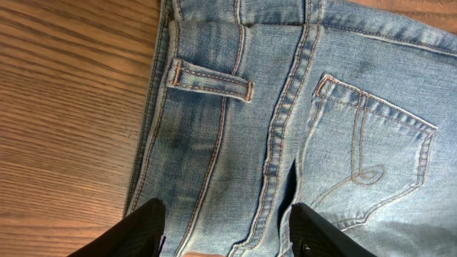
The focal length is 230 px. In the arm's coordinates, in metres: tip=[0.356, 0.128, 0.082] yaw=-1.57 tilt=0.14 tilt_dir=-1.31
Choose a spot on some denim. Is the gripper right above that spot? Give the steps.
Denim: pixel (303, 86)
Where the gripper would land: (219, 164)
Error right in the picture ≈ 0.052 m
Error up in the picture ≈ 0.037 m
Picture right, in the arm's axes = (cos(yaw), sin(yaw)) = (cos(-1.57), sin(-1.57)) = (0.001, -1.000)
Picture up, in the arm's axes = (-sin(yaw), cos(yaw)) = (1.000, 0.001)
Move = error right * picture right + error up * picture up = 0.052 * (0.001, -1.000) + 0.037 * (1.000, 0.001) = (0.037, -0.052) m
New position = tip + move = (0.356, 0.128) + (0.037, -0.052) = (0.393, 0.076) m
Length of the move = sqrt(0.037^2 + (-0.052)^2) = 0.064 m
Lined up (within 0.02 m)? 0.064 >= 0.02, so no
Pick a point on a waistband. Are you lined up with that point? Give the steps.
Waistband: pixel (338, 14)
Where the gripper would land: (219, 164)
Error right in the picture ≈ 0.080 m
Error up in the picture ≈ 0.077 m
Picture right, in the arm's axes = (cos(yaw), sin(yaw)) = (cos(-1.57), sin(-1.57)) = (0.001, -1.000)
Picture up, in the arm's axes = (-sin(yaw), cos(yaw)) = (1.000, 0.001)
Move = error right * picture right + error up * picture up = 0.080 * (0.001, -1.000) + 0.077 * (1.000, 0.001) = (0.077, -0.080) m
New position = tip + move = (0.356, 0.128) + (0.077, -0.080) = (0.433, 0.048) m
Length of the move = sqrt(0.077^2 + (-0.080)^2) = 0.111 m
Lined up (within 0.02 m)? 0.111 >= 0.02, so no
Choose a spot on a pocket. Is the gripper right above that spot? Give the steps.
Pocket: pixel (365, 156)
Where the gripper would land: (219, 164)
Error right in the picture ≈ 0.120 m
Error up in the picture ≈ -0.024 m (measured in the arm's xy plane; from this camera angle, the point appears above the landing spot)
Picture right, in the arm's axes = (cos(yaw), sin(yaw)) = (cos(-1.57), sin(-1.57)) = (0.001, -1.000)
Picture up, in the arm's axes = (-sin(yaw), cos(yaw)) = (1.000, 0.001)
Move = error right * picture right + error up * picture up = 0.120 * (0.001, -1.000) + (-0.024) * (1.000, 0.001) = (-0.024, -0.120) m
New position = tip + move = (0.356, 0.128) + (-0.024, -0.120) = (0.332, 0.008) m
Length of the move = sqrt((-0.024)^2 + (-0.120)^2) = 0.122 m
Lined up (within 0.02 m)? 0.122 >= 0.02, so no
